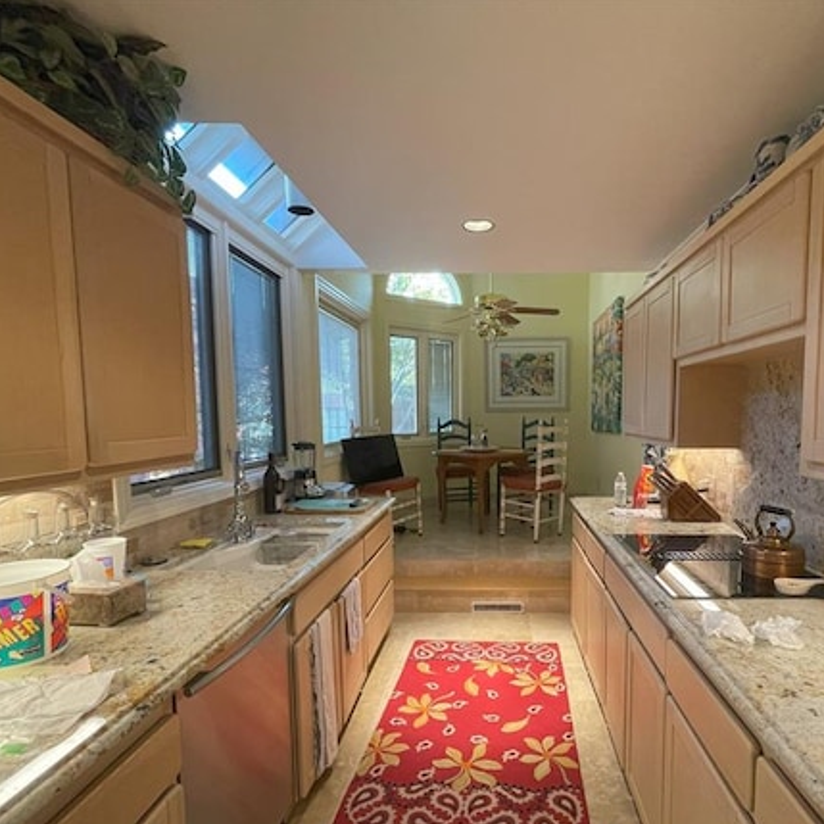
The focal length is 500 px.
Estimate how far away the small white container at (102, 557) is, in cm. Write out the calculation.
Opposite edges: (77, 559), (126, 559)
True size ≈ 13.1 cm
Apparent size = 126 − 77 = 49 px
Depth = focal length × true size / apparent size = 500 × 13.1 / 49 = 133.7 cm
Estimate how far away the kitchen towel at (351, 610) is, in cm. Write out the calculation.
Opposite edges: (350, 581), (355, 651)
True size ≈ 31.7 cm
Apparent size = √((355 − 350)² + (651 − 581)²) = 70 px
Depth = focal length × true size / apparent size = 500 × 31.7 / 70 = 226.4 cm
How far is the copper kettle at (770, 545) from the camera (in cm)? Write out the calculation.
Opposite edges: (770, 504), (770, 596)
True size ≈ 29.3 cm
Apparent size = 596 − 504 = 92 px
Depth = focal length × true size / apparent size = 500 × 29.3 / 92 = 159.2 cm
